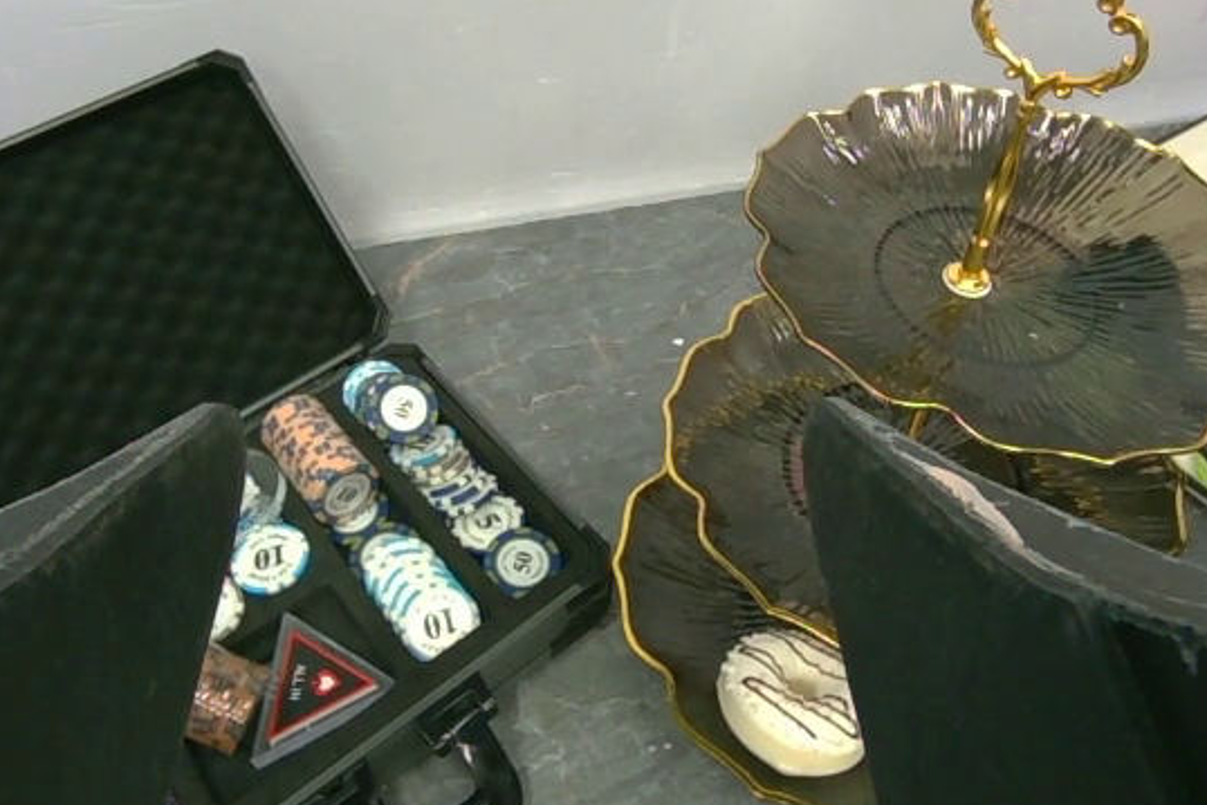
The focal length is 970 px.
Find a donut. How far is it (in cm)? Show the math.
Position in the image: (784, 691)
Opposite edges: (770, 631), (803, 778)
Span in pixels = √((803 - 770)² + (778 - 631)²) = 151 px
Real span ≈ 6.3 cm
Distance from the camera = focal length × real span / span in pixels = 970 × 6.3 / 151 = 40.5 cm
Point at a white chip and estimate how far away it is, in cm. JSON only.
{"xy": [274, 548], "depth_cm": 49.7}
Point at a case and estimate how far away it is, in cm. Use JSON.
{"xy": [102, 279], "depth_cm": 57.3}
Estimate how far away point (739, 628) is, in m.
0.47
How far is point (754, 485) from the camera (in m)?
0.40
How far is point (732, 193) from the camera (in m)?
0.75
